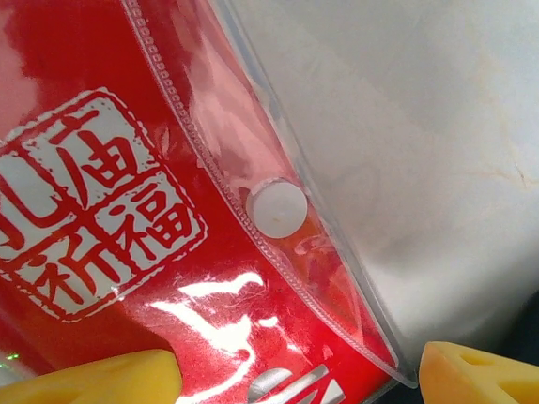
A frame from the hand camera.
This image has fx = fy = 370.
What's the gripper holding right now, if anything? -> Nothing, the jaws are apart
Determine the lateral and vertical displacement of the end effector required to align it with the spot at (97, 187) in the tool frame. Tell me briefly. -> Roughly 39 millimeters left and 47 millimeters up.
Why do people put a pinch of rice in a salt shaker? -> The rice absorbs moisture so the salt doesn't clump.
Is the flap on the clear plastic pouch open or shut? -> The flap looks shut, lying flat with its snap button in place.
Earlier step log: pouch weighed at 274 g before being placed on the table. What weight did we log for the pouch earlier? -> The pouch was logged at 274 g.
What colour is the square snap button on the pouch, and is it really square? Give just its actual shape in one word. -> Round
